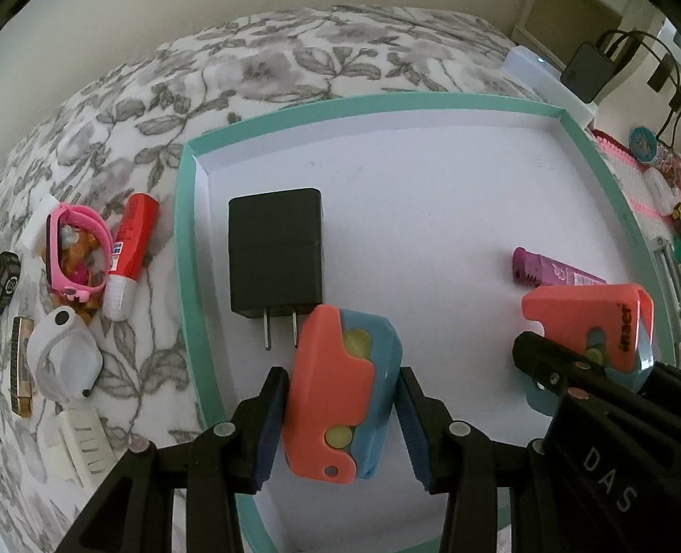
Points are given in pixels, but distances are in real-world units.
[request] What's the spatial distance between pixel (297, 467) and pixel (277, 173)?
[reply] 15.0 centimetres
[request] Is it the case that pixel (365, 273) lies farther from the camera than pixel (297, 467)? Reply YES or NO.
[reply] YES
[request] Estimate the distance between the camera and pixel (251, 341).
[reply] 13.0 centimetres
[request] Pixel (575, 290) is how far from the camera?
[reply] 9.4 centimetres
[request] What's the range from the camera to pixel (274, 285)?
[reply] 11.1 centimetres
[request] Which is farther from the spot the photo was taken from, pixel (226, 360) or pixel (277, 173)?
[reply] pixel (277, 173)
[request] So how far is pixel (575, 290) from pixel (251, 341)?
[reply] 15.0 centimetres
